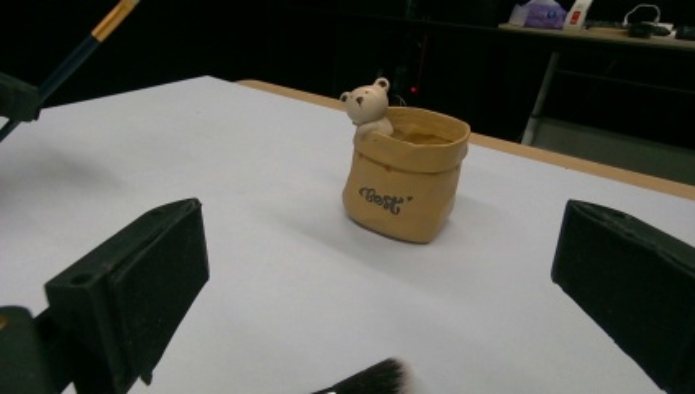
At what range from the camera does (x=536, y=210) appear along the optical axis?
29.8 cm

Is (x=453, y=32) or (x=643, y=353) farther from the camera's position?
(x=453, y=32)

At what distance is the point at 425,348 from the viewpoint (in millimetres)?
182

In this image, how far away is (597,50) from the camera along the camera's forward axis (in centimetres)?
86.6

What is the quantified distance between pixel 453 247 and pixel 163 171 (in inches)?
10.70

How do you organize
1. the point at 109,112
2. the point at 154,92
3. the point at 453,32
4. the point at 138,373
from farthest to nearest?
the point at 453,32, the point at 154,92, the point at 109,112, the point at 138,373

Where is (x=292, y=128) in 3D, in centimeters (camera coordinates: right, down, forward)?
(-6.7, -8.5, 44.6)

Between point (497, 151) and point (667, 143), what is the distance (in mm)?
1369

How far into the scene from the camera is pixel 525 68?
5.038 ft

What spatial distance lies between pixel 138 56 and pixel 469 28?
1.05 metres

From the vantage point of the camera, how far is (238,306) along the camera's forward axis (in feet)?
0.67

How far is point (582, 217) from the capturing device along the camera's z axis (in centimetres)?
7.7

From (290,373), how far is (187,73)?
4.615 feet

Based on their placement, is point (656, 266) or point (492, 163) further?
point (492, 163)

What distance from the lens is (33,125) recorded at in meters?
0.42

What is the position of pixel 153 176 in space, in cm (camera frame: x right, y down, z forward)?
(-17.9, -1.9, 33.0)

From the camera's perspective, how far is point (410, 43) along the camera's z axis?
1961 mm

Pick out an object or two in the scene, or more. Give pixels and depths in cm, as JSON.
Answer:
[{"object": "small bear", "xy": [367, 105], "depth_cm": 22.3}]
